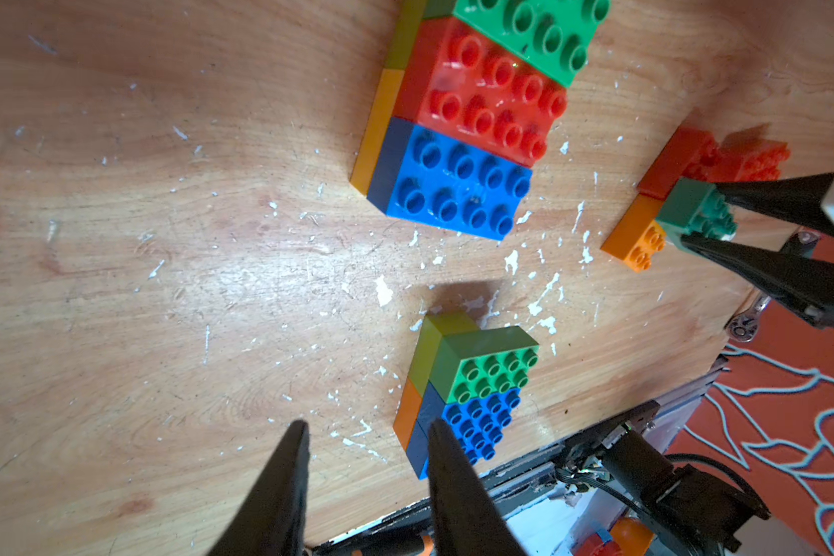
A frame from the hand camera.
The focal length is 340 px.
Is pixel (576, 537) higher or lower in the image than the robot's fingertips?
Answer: lower
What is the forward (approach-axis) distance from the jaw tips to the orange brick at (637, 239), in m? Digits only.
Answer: 0.162
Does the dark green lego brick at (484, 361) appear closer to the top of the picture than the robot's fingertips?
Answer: yes
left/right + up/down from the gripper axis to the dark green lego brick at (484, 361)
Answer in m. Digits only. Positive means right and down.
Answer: 0.067, 0.053
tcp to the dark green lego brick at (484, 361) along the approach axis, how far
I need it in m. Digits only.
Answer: 0.082
